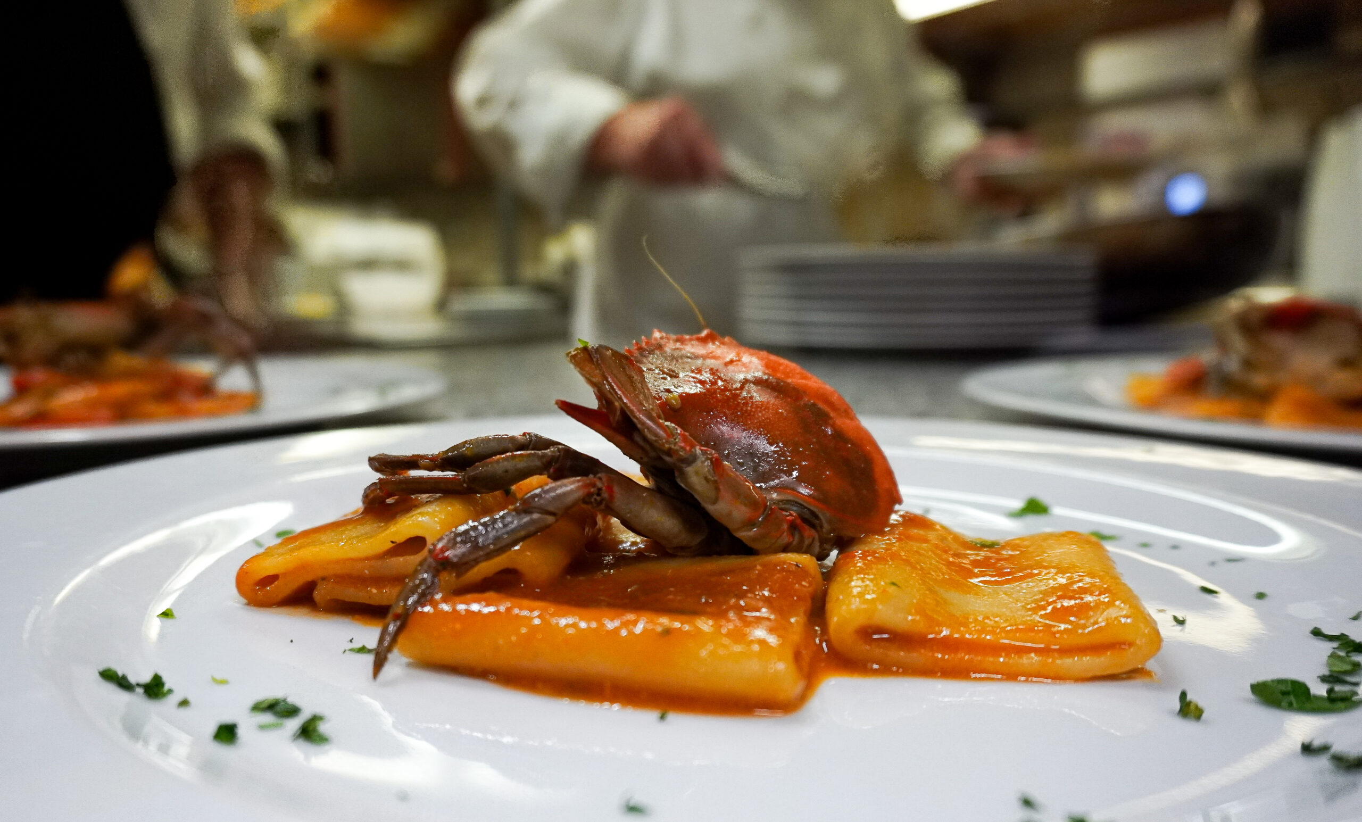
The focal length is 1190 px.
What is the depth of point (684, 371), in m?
0.204
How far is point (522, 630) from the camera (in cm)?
16.0
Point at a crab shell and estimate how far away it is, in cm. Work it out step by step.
Position in the image: (772, 429)
Opposite edges: (645, 339), (893, 511)
Size in the image = sqrt((893 - 645)**2 + (511 - 339)**2) = 302 px
Real size ~ 5.1 cm
Distance from the camera = focal length * real size / size in the image = 1190 * 5.1 / 302 = 20.1 cm
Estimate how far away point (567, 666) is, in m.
0.157
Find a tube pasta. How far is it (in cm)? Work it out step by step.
Position in the image: (639, 632)
Opposite edges: (402, 636), (811, 628)
Size in the image = sqrt((811 - 402)**2 + (636 - 628)**2) = 409 px
Real size ~ 5.5 cm
Distance from the camera = focal length * real size / size in the image = 1190 * 5.5 / 409 = 16.0 cm
